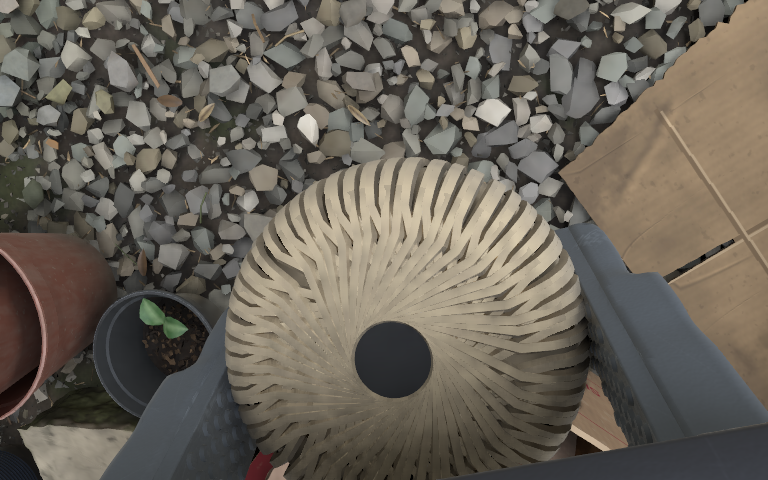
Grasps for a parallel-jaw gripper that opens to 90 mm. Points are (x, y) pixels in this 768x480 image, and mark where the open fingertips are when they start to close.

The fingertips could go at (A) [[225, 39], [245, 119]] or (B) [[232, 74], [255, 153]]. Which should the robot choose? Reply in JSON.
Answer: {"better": "A", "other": "finger_hits_object"}

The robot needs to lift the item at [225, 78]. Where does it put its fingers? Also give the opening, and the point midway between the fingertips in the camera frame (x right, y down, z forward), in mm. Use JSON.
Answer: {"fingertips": [[223, 110], [233, 53]], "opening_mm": 48, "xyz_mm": [-132, -134, 531]}

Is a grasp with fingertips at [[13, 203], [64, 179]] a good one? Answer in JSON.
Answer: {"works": true}

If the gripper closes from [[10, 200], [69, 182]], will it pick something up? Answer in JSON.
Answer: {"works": true}

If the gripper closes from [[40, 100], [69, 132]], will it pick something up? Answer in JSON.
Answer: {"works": true}

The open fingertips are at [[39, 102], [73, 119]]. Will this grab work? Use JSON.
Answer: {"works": true}

